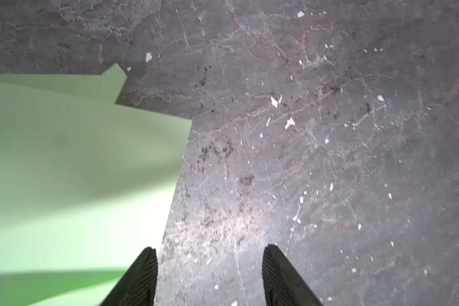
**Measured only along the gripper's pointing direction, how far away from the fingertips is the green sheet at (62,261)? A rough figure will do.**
Estimated 42 millimeters.

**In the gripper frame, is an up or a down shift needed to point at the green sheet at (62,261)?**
It's down in the gripper's frame.

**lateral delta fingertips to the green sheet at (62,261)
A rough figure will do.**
Probably 106 millimeters left.

